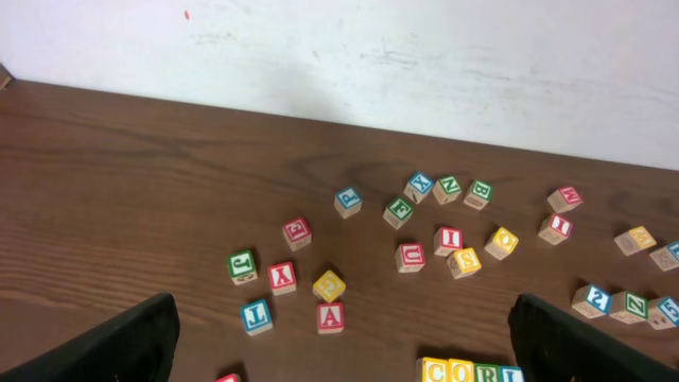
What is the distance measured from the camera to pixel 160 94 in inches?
23.30

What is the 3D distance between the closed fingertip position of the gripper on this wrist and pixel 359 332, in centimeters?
36.7

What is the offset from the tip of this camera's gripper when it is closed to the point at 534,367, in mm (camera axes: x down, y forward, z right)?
(9, -13, 47)

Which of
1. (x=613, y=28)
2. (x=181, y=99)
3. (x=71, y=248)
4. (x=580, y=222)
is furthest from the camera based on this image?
(x=181, y=99)

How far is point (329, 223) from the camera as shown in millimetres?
506

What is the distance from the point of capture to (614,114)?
0.529 m

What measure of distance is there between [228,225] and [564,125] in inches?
21.77

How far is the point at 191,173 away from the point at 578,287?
1.952ft

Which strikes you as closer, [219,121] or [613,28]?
[613,28]

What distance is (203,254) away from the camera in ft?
1.524

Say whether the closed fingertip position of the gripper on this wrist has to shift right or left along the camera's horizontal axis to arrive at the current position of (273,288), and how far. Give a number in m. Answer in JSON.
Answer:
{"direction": "left", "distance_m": 0.083}

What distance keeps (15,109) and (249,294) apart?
0.505 metres

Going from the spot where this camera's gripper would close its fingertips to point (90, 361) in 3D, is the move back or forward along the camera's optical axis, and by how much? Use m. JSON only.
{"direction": "back", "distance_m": 0.029}

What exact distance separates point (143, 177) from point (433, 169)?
0.454 m

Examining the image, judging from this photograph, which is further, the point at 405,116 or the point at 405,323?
the point at 405,116

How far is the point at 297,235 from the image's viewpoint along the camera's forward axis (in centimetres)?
45.9

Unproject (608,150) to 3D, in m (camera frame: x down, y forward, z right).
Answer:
(-0.072, 0.598, 0.467)

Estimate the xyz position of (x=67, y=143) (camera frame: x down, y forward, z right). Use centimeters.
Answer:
(-7.5, 53.4, -43.0)

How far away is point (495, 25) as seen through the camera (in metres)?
0.430

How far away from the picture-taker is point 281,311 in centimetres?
43.7

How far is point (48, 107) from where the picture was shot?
56.6 cm

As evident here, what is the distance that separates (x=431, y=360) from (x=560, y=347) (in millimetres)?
368

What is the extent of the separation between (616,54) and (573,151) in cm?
20.2

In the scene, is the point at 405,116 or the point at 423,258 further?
the point at 405,116

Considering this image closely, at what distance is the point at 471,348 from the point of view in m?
0.435

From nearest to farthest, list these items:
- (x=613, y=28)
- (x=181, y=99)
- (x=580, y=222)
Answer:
(x=613, y=28), (x=580, y=222), (x=181, y=99)

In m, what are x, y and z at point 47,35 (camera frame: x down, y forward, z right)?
(-0.233, 0.511, -0.441)
